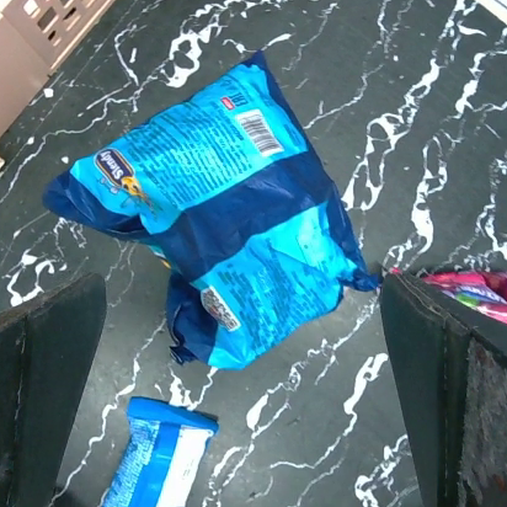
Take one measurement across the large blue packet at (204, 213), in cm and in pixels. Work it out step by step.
Actual span ≈ 16.0 cm
Opposite edges: (148, 120), (280, 340)
Span in pixels = √((280 − 148)² + (340 − 120)²) = 257 px
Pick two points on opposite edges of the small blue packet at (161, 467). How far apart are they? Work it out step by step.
Actual span ≈ 4.9 cm
Opposite edges: (123, 457), (194, 476)
Span in pixels = √((194 − 123)² + (476 − 457)²) = 73 px
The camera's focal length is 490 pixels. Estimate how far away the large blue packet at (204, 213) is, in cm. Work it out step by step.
Depth = focal length × actual span ÷ span in pixels = 490 × 16.0 ÷ 257 = 30.5 cm
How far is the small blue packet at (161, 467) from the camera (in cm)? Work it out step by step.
Depth = focal length × actual span ÷ span in pixels = 490 × 4.9 ÷ 73 = 32.9 cm
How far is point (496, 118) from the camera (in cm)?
38.3
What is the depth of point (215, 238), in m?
0.273
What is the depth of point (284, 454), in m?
0.355
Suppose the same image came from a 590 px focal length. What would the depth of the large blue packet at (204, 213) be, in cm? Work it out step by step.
Depth = focal length × actual span ÷ span in pixels = 590 × 16.0 ÷ 257 = 36.7 cm
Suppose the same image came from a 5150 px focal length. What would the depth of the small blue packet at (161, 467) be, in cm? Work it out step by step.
Depth = focal length × actual span ÷ span in pixels = 5150 × 4.9 ÷ 73 = 345.7 cm
